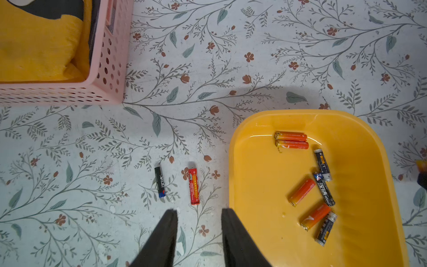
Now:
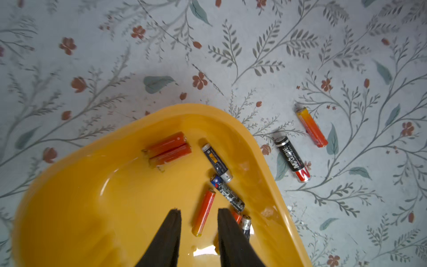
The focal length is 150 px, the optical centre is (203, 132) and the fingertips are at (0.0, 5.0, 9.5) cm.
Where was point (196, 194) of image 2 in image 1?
[298, 179]
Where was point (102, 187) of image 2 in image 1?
[241, 142]
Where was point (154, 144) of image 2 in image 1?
[284, 132]
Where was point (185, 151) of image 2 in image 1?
[304, 146]
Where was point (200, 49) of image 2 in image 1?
[331, 89]
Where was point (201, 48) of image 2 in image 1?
[331, 89]
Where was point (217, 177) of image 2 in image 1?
[319, 174]
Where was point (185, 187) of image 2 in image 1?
[293, 170]
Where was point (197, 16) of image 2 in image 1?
[336, 70]
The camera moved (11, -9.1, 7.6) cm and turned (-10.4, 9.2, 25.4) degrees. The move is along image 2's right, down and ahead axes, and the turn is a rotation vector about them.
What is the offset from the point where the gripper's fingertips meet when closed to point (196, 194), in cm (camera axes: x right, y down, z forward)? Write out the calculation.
Same point in image 1: (298, 179)
Lens distortion: small
With the camera's turn undone = (298, 179) rotated by (10.4, -9.2, -25.4) degrees = (271, 113)
Shift in y = 113 - 194 = -81 px
Pixels from centre = 113 - 132 = -19 px
Depth = (focal length · move down - pixels from centre · move ahead) / shift = (150 · (-9.1) - (-19) · 7.6) / (-81) = (-1365 - (-144.4)) / (-81) = -1220.6 / (-81) = 15.1 cm
Right of the camera ≈ -0.8 cm
Down from the camera ≈ 5.9 cm
Offset = (right, down, depth) - fingertips = (-0.8, 5.9, 15.1) - (0.0, 5.0, 9.5) = (-0.8, 0.9, 5.6) cm
Is that point where the fingertips would close? no
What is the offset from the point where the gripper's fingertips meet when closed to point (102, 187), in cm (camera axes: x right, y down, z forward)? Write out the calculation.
Same point in image 1: (241, 142)
Lens distortion: small
With the camera's turn undone = (241, 142) rotated by (10.4, -9.2, -25.4) degrees = (212, 104)
Shift in x = 212 - 102 = 110 px
Pixels from centre = 212 - 203 = 9 px
Depth = (focal length · move right - pixels from centre · move ahead) / shift = (150 · 11 - 9 · 7.6) / 110 = (1650 - 68.4) / 110 = 1581.6 / 110 = 14.4 cm
Right of the camera ≈ -9.7 cm
Down from the camera ≈ 5.0 cm
Offset = (right, down, depth) - fingertips = (-9.7, 5.0, 14.4) - (0.0, 5.0, 9.5) = (-9.7, 0.0, 4.9) cm
Is that point where the fingertips would close? no
